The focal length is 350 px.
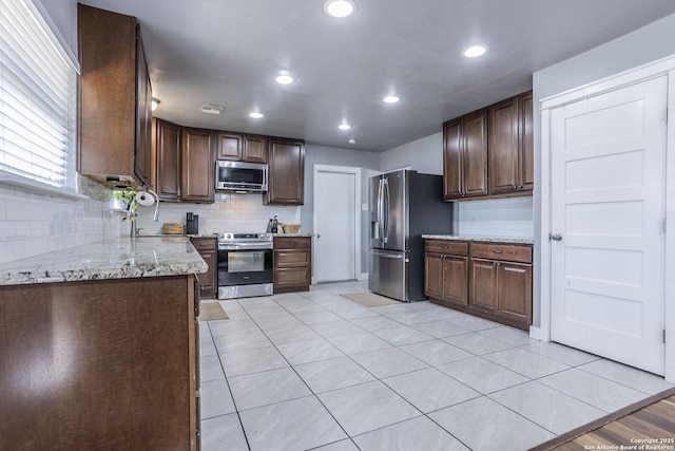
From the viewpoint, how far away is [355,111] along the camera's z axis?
4191 millimetres

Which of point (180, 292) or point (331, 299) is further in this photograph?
point (331, 299)

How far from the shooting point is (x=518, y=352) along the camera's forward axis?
2.76 m

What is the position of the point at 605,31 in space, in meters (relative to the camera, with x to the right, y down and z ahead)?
(1.87, -1.35, 2.43)

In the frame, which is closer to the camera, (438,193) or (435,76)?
(435,76)

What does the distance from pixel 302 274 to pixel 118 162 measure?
3.32 meters

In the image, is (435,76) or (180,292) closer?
(180,292)

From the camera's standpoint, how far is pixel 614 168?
2568mm

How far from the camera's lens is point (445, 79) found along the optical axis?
3254 mm

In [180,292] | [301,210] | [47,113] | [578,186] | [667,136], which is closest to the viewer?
[180,292]

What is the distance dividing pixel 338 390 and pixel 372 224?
3.19 m

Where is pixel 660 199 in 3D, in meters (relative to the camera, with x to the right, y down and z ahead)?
(2.15, -0.18, 2.33)

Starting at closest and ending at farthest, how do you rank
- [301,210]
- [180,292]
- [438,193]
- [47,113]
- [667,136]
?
[180,292] < [47,113] < [667,136] < [438,193] < [301,210]

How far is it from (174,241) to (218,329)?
3.23 ft

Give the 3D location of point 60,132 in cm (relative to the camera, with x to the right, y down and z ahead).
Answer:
(-150, -50, 189)

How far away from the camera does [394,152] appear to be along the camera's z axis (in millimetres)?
6184

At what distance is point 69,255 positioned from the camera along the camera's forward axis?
4.99ft

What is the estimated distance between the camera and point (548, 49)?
8.79 ft

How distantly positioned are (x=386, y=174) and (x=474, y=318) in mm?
2138

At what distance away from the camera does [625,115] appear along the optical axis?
2.51 meters

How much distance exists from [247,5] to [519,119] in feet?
9.05

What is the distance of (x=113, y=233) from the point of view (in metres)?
3.20

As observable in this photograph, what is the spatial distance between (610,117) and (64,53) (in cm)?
355
